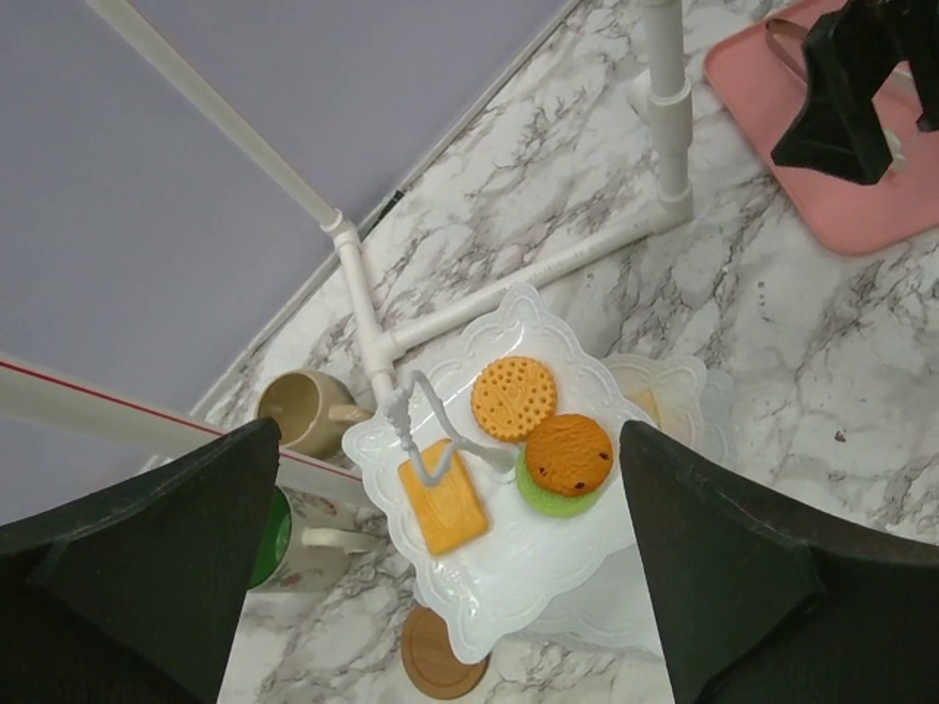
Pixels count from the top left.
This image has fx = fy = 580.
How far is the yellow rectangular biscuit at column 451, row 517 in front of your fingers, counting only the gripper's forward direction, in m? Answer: 0.051 metres
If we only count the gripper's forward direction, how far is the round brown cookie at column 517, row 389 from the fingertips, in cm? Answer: 10.6 centimetres
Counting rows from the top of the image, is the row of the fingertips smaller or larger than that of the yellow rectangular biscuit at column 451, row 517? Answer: smaller
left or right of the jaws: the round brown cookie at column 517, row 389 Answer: right
